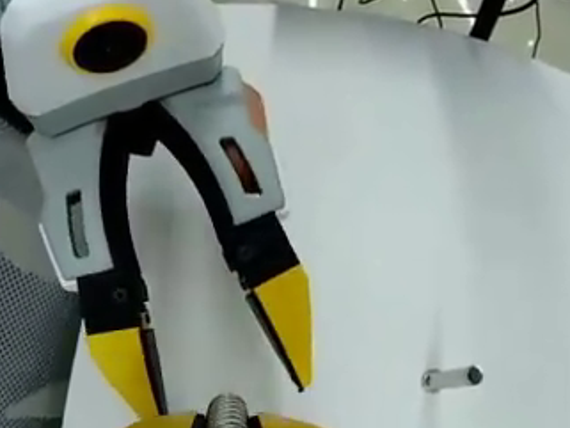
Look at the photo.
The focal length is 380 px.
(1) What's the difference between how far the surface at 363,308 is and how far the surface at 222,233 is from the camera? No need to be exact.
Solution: about 11cm
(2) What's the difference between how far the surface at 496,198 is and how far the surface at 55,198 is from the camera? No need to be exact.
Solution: about 17cm
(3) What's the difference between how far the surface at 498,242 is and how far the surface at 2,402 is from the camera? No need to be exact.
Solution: about 10cm
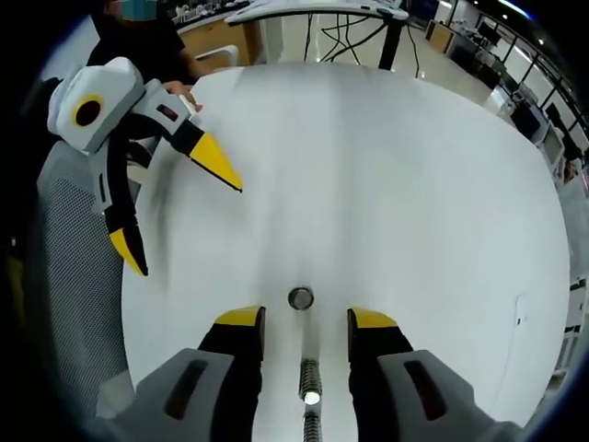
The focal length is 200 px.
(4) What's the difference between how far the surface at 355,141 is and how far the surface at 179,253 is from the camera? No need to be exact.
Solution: about 4cm
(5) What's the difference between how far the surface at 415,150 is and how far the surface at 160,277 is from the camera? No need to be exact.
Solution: about 4cm
